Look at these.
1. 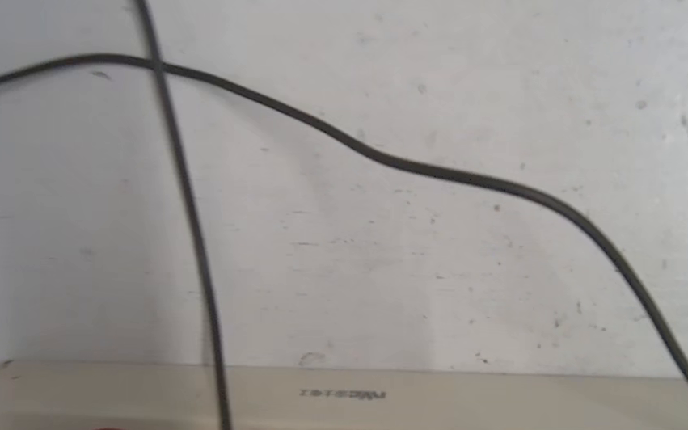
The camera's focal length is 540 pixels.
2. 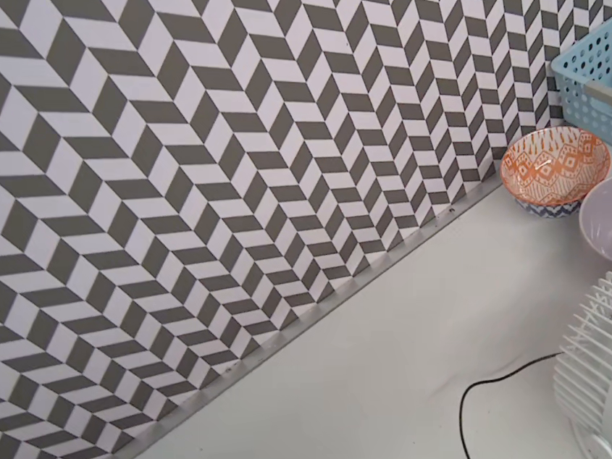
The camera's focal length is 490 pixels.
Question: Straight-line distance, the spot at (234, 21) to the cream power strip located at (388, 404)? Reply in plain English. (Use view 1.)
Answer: Best guess: 10 cm.

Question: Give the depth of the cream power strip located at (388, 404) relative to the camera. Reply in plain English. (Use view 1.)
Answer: Somewhere near 14 cm.

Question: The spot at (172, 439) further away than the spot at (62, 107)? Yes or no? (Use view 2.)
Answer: yes

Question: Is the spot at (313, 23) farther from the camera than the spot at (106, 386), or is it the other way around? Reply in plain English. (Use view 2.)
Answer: It's the spot at (106, 386).

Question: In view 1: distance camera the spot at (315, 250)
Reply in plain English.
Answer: Roughly 16 cm from the viewpoint.

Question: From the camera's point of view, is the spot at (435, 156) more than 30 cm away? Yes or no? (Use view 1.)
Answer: no

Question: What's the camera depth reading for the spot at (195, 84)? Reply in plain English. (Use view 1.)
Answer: 15 cm.

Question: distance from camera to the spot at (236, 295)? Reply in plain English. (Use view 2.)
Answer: I'd say 54 cm.

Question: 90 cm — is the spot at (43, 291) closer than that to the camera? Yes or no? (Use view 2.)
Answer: yes

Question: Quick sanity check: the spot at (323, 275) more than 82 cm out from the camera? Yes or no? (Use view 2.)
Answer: no

